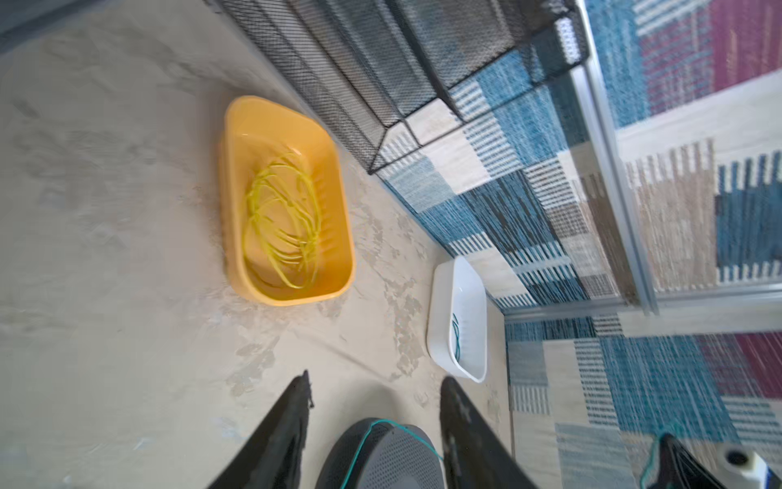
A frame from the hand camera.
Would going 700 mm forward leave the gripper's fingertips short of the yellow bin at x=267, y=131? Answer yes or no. No
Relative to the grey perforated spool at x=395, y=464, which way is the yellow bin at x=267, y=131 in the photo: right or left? left
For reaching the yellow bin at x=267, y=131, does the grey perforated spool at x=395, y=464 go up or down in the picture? up
